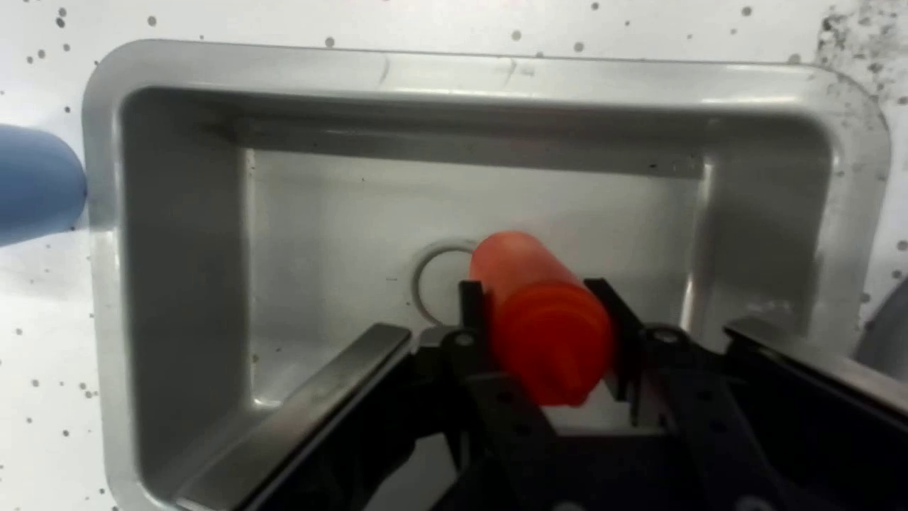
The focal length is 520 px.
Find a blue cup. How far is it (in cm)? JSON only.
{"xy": [42, 176], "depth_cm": 16.9}
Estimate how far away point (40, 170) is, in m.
0.168
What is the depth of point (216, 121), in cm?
21.2
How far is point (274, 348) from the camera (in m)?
0.234
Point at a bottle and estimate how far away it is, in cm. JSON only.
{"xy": [547, 316], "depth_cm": 13.0}
